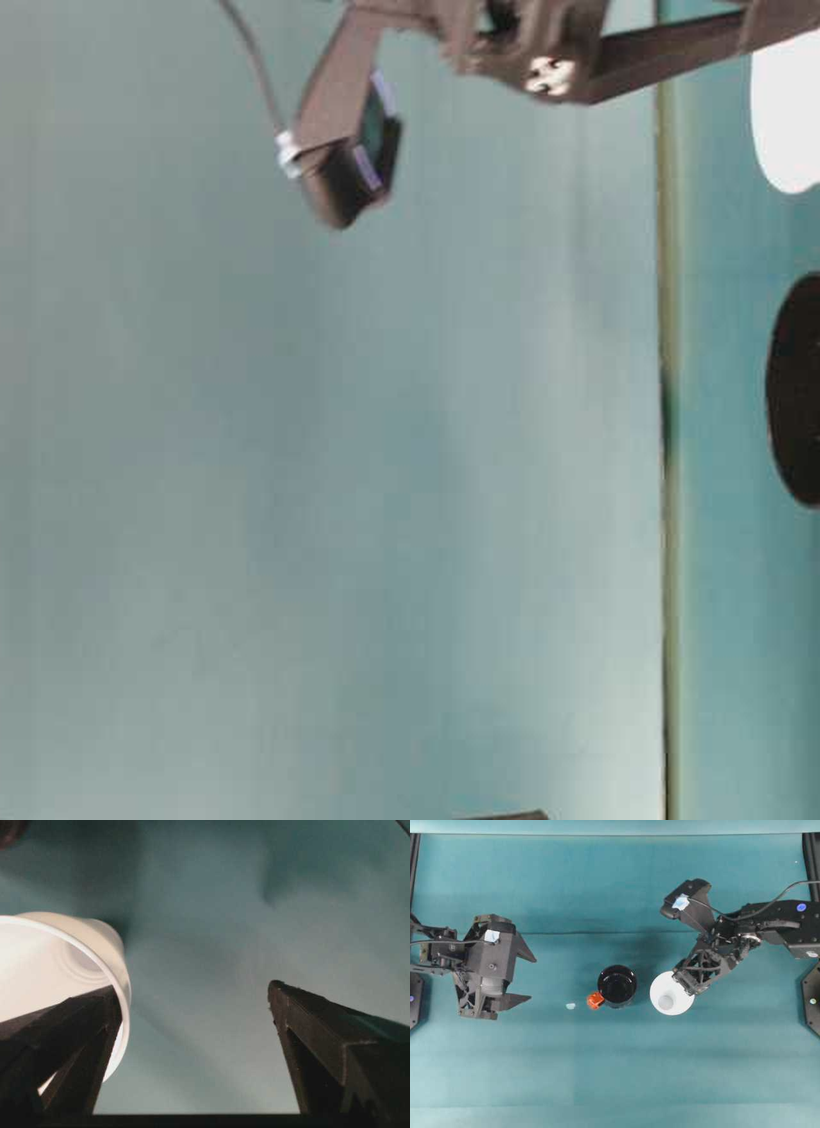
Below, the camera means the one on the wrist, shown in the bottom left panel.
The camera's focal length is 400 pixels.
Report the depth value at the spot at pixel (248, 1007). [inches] About 8.7 inches from the camera.
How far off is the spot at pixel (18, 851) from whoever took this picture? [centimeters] Around 20.0 centimeters.
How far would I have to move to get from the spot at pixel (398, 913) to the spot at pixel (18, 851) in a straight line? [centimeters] Estimated: 19.0 centimeters.
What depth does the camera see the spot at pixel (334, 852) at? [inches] About 7.1 inches.
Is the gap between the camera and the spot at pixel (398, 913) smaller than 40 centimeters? yes
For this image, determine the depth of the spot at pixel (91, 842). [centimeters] Roughly 19.4 centimeters.
